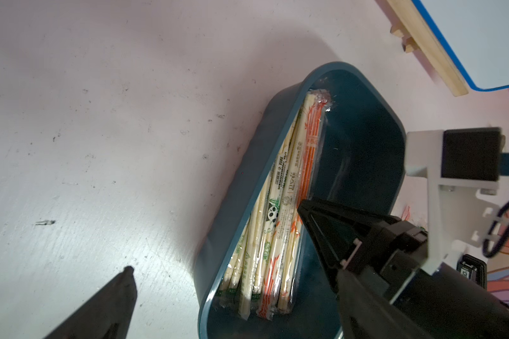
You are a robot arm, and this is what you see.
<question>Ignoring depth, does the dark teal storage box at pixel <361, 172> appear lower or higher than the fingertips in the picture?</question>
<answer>Higher.</answer>
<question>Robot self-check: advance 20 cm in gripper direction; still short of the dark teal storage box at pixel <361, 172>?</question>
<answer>No.</answer>
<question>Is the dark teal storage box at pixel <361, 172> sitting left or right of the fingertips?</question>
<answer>Right.</answer>
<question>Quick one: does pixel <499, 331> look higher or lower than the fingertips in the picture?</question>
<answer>Lower.</answer>
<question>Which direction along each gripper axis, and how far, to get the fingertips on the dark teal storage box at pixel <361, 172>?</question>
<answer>15.3 cm right, 3.4 cm down and 16.1 cm forward.</answer>
